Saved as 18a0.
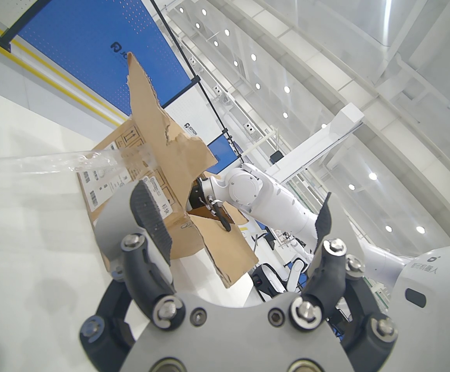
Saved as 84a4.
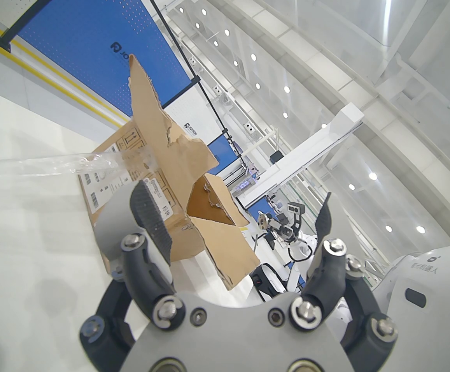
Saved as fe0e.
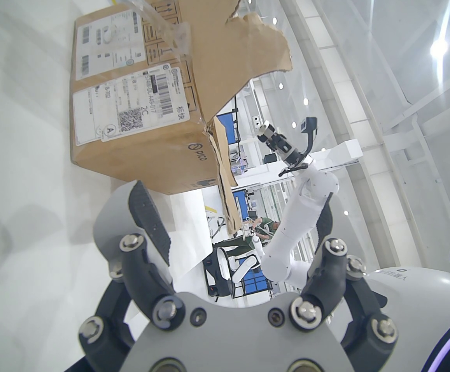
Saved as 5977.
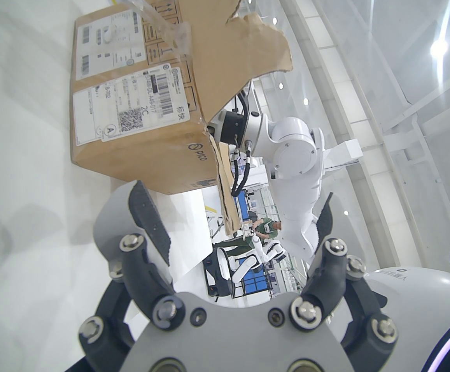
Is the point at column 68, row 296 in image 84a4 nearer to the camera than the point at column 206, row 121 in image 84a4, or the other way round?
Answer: point at column 68, row 296 in image 84a4
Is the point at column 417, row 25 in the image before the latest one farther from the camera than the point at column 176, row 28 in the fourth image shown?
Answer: Yes
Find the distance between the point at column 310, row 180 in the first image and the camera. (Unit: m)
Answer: 6.82
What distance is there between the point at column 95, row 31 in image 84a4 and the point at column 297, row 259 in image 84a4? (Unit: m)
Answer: 2.34
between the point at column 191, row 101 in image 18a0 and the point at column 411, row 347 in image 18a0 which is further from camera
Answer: point at column 191, row 101 in image 18a0
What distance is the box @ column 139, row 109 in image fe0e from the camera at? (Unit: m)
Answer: 0.22
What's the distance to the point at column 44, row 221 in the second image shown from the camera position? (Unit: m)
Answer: 0.27
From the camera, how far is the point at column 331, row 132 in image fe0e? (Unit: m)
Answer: 5.09
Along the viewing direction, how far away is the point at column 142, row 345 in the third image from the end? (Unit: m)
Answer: 0.05
